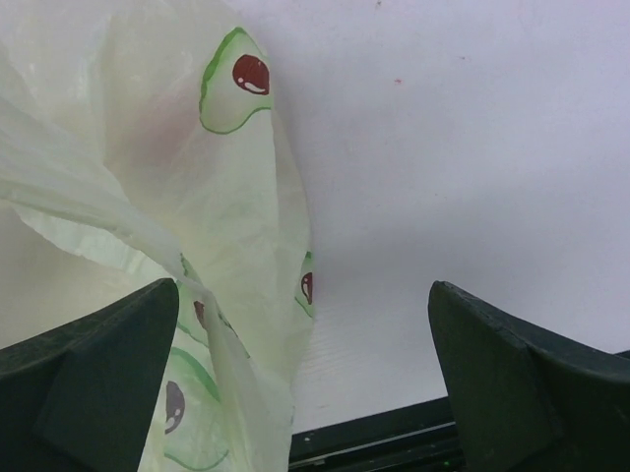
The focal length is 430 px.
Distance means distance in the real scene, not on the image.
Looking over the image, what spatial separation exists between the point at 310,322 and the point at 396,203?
0.104 m

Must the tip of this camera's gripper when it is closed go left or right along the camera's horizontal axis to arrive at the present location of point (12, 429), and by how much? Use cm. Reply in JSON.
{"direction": "left", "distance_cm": 4.2}

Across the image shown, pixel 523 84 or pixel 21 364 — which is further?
pixel 523 84

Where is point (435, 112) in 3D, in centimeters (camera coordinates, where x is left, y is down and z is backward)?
(-8.3, -8.5, -29.5)

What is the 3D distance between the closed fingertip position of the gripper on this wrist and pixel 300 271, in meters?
0.142

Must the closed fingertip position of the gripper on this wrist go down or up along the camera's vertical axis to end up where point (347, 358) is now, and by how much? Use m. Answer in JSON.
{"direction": "down", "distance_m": 0.071}

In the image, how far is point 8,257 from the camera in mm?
301

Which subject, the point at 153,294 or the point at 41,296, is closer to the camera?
the point at 153,294

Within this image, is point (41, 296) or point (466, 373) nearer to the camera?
point (466, 373)

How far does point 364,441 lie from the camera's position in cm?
31.6

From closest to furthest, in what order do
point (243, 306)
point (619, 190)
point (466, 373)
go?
point (466, 373) < point (243, 306) < point (619, 190)

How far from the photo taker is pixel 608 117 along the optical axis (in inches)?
11.69

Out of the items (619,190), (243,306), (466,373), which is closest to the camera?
(466,373)

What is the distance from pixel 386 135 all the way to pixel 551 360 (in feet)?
0.781

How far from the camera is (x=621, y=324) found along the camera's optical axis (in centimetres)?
31.0

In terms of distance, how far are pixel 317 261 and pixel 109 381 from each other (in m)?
0.213

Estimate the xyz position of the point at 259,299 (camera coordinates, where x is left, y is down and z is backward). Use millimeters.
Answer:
(35, 40, -267)

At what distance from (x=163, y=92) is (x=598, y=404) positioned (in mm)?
280

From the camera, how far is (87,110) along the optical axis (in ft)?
0.914

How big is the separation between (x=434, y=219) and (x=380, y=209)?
39 mm

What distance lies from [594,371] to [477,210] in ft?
0.806

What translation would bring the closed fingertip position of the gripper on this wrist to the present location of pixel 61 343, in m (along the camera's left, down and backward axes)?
(0.048, 0.005, 0.061)

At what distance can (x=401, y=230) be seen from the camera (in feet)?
0.993

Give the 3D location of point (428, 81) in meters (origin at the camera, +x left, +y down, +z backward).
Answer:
(-0.078, -0.107, -0.293)

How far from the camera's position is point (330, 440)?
1.035 feet

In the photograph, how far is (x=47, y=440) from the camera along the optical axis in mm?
74

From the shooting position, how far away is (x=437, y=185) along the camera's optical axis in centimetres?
30.0
